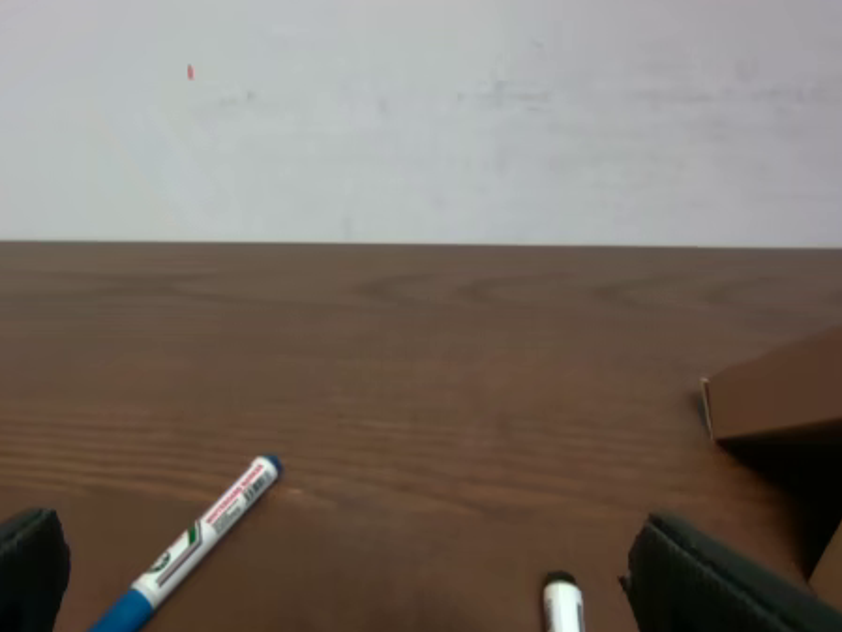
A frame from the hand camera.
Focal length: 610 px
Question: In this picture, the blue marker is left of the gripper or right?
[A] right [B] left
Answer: B

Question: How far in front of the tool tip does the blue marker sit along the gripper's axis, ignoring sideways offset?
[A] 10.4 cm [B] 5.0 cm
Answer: A

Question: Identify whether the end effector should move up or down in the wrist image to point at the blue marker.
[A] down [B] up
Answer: A

